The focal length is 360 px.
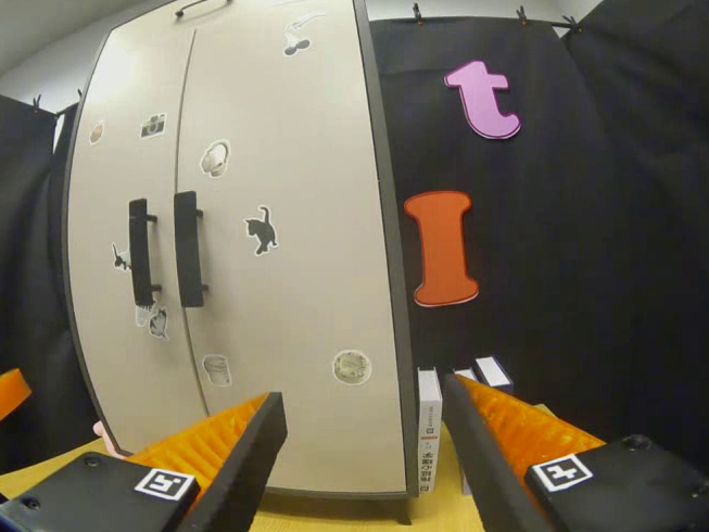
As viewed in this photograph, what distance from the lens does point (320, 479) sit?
0.41 meters

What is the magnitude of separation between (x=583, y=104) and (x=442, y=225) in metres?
0.65

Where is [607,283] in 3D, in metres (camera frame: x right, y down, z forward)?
(0.701, 0.071, 0.778)

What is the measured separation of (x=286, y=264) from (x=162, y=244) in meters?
0.19

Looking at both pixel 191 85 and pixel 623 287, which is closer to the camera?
pixel 191 85

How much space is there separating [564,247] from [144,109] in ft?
3.27

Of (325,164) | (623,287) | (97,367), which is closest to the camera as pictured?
(325,164)

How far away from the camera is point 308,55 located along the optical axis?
0.39 metres

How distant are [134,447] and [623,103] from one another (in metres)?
1.53

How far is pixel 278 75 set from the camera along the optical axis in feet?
1.29

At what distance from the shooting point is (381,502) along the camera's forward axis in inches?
20.11

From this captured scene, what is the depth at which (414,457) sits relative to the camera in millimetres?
396

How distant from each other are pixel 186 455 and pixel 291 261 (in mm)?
315

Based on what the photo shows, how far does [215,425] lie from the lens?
0.12 metres

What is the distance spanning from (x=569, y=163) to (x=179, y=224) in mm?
950

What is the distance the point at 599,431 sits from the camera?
0.78 meters

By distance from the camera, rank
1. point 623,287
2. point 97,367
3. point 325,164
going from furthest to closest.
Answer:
point 623,287 > point 97,367 > point 325,164

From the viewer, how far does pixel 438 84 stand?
83.5cm

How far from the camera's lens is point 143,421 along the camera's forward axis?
1.458ft

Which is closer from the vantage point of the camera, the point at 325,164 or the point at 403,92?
the point at 325,164

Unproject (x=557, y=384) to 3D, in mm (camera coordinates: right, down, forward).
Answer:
(572, 394, 811)

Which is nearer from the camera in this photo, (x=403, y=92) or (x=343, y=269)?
(x=343, y=269)

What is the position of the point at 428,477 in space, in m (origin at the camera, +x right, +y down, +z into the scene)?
(0.139, 0.459, 0.537)
